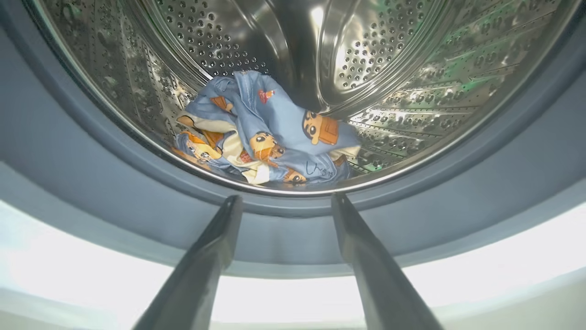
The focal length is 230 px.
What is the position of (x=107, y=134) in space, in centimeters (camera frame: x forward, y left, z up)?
(15.9, 13.2, 1.8)

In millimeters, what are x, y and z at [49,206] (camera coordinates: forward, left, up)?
(108, 122, -23)

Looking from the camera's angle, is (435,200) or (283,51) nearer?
(435,200)

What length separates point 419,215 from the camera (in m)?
0.173

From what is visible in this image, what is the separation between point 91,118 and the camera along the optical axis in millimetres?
149

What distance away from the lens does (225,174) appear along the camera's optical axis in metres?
0.218

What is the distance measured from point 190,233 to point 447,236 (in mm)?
184

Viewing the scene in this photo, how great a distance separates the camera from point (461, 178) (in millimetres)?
162

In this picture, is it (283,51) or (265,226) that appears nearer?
(265,226)

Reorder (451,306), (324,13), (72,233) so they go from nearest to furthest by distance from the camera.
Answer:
(72,233)
(451,306)
(324,13)

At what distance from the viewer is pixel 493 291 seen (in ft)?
0.589

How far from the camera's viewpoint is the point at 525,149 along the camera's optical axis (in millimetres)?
126

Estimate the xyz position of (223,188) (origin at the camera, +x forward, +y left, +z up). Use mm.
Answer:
(214, 64, -27)

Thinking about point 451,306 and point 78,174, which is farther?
point 451,306

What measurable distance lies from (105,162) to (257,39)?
0.983 ft

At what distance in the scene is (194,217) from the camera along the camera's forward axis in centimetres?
18.0

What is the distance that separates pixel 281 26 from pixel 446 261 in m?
0.367

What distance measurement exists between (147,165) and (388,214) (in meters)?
0.204

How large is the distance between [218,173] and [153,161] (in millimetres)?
55

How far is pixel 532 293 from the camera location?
0.544 feet

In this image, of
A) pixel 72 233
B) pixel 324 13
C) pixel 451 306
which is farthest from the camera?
pixel 324 13

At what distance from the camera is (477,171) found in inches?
6.01

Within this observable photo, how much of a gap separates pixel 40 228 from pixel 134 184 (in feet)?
0.205
